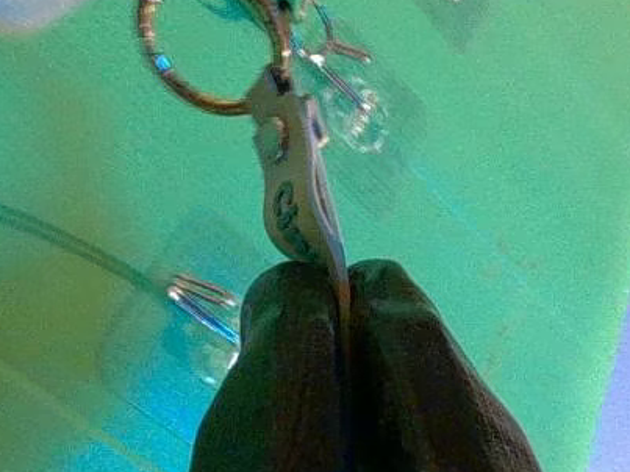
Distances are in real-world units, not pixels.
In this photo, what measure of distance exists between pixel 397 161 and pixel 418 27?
0.169 ft

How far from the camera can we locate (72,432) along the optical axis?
4.88 inches

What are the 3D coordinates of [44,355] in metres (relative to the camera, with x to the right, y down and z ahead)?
(-0.055, 0.024, 0.124)

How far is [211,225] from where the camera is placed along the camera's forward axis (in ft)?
0.490

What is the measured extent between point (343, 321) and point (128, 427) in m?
0.069

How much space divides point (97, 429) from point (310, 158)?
0.074 m

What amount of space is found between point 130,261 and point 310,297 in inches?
2.68

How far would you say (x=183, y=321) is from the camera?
5.59 inches

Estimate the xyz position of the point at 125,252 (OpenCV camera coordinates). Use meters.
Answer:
(-0.042, 0.004, 0.137)

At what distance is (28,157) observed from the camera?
129 millimetres

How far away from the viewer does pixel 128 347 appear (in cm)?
13.4

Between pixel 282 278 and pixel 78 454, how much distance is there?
0.067m

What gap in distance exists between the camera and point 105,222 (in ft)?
0.445

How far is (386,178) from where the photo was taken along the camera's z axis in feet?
0.601

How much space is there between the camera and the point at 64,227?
0.430ft

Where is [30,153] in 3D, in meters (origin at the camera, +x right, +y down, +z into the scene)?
(-0.060, -0.017, 0.129)

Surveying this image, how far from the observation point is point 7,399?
119 millimetres
